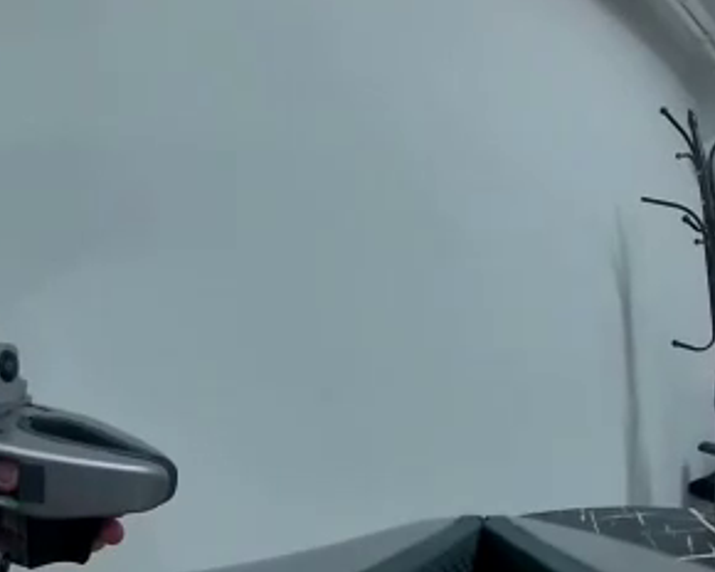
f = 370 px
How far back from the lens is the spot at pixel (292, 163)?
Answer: 76.2 cm.
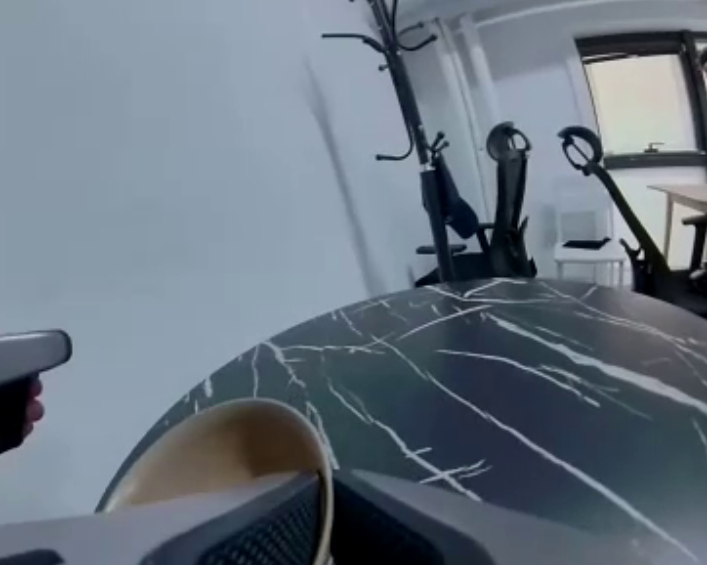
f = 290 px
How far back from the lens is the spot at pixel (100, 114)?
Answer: 44.5 cm.
